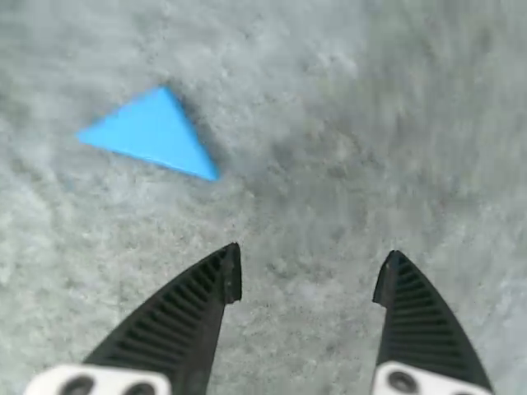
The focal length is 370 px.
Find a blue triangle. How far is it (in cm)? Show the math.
Pixel: (153, 136)
Edges: (146, 160), (167, 88)
Span in the image = √((167 - 146)² + (160 - 88)²) = 75 px
Real span ≈ 2.5 cm
Depth = focal length · real span / span in the image = 370 · 2.5 / 75 = 12.3 cm
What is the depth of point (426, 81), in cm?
13.0
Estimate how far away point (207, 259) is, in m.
0.115
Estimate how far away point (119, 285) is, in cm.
14.6
